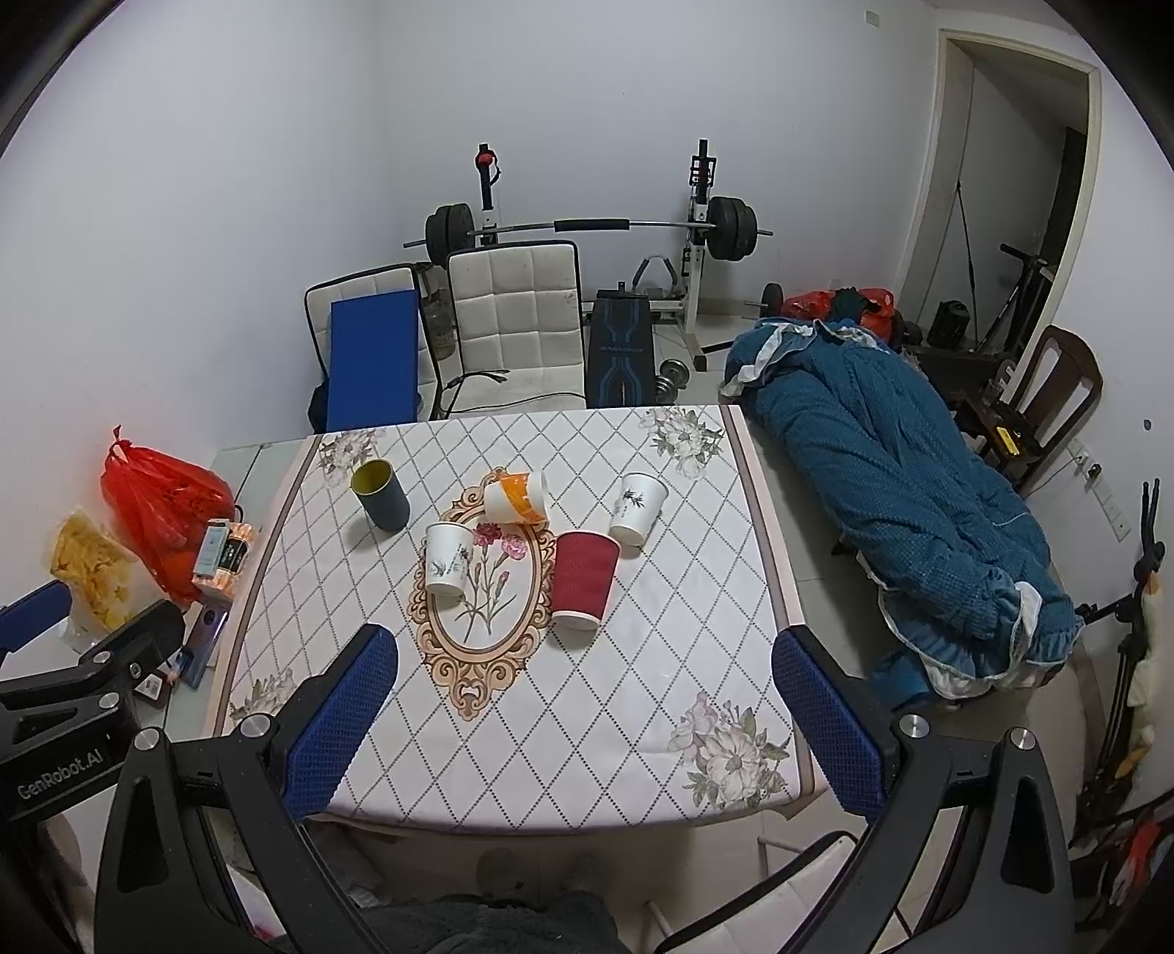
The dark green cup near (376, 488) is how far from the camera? Close to 65.8 cm.
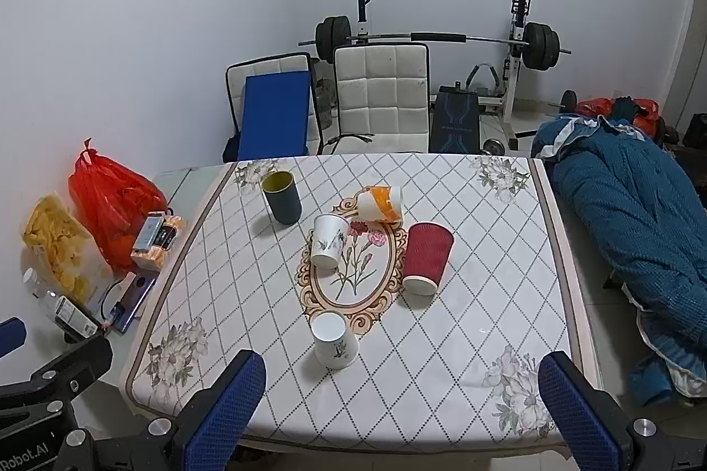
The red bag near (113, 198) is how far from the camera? Close to 61.8 cm.
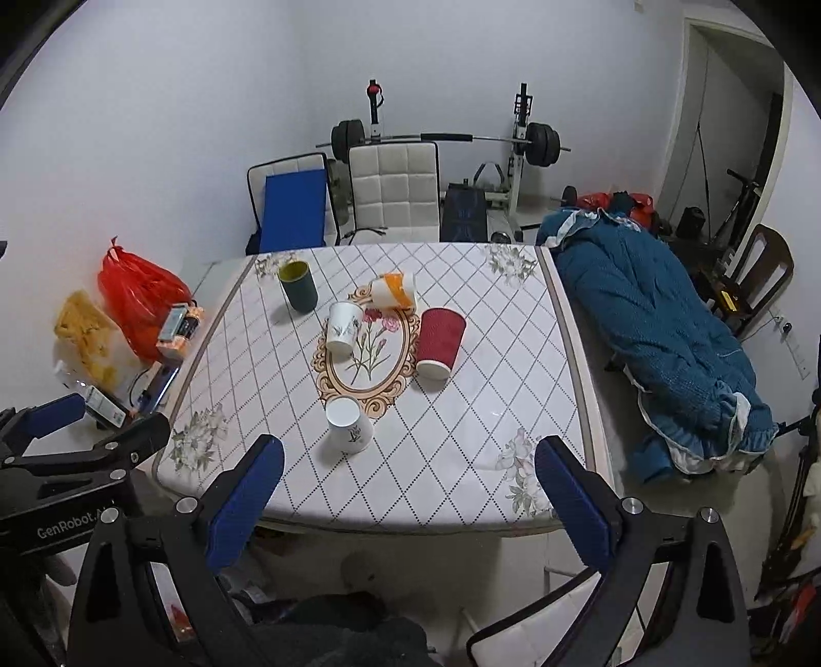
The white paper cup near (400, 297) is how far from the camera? Close to 64.5 cm.
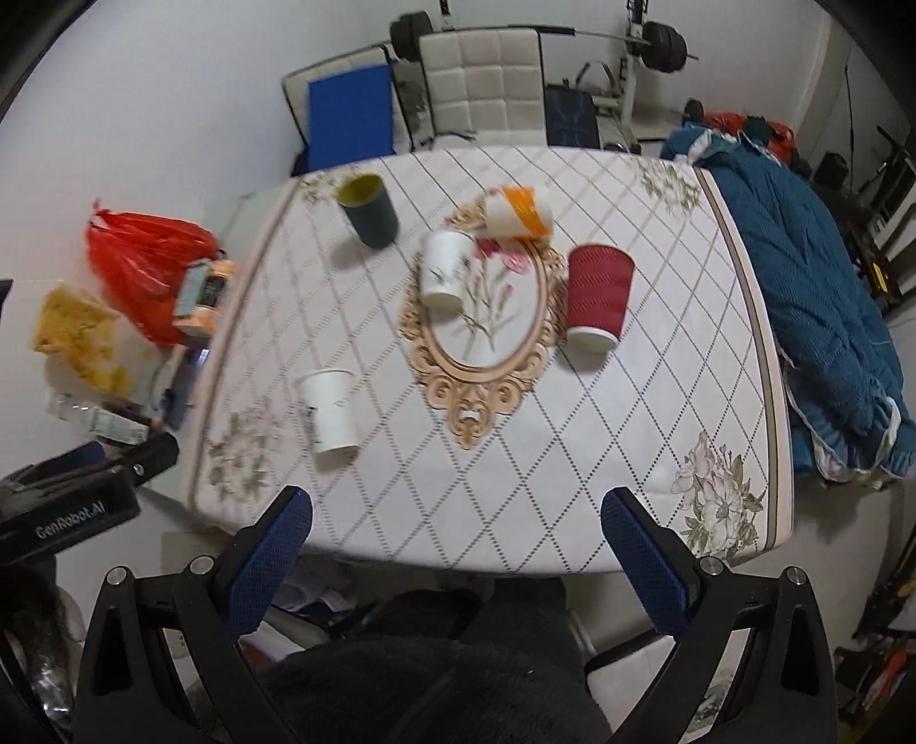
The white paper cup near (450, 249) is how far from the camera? Close to 41.2 cm.
